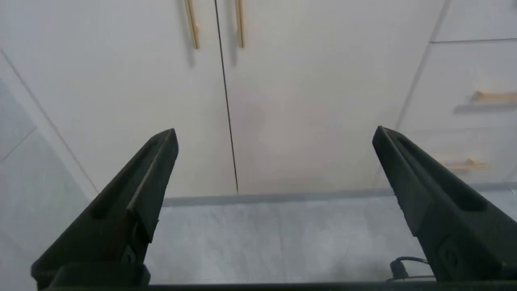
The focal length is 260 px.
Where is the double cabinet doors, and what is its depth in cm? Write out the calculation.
Position in the image: (218, 89)
Edge pixels: (35, 98), (405, 98)
Size in the image = 405 - 35 = 370 px
Real size ≈ 78.0 cm
Distance = focal length * real size / size in the image = 260 * 78.0 / 370 = 54.8 cm
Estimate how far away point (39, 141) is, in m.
0.57
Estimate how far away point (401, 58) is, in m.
0.52
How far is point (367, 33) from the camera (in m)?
0.48
